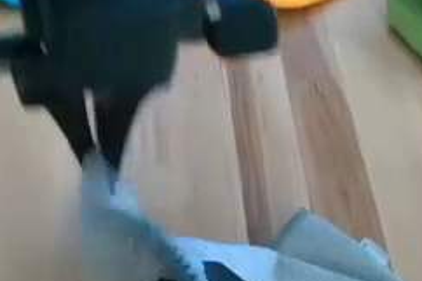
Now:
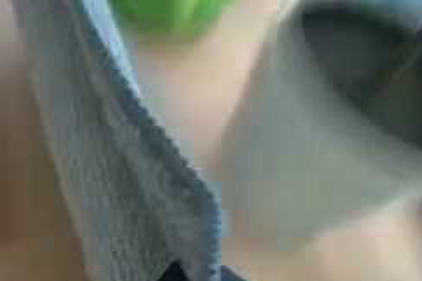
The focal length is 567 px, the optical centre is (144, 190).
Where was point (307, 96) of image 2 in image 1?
out of view
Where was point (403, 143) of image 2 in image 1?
out of view
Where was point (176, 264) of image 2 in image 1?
on the gripper
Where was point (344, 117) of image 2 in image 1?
out of view
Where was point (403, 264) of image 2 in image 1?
out of view
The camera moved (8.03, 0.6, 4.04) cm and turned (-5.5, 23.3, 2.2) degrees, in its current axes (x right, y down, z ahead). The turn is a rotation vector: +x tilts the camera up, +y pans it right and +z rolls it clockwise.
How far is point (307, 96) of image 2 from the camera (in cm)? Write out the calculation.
Same point in image 1: out of view, so can't triangulate
Depth ≈ 27.1 cm
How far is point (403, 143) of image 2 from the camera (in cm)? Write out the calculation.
Same point in image 1: out of view, so can't triangulate
Depth ≈ 29.9 cm
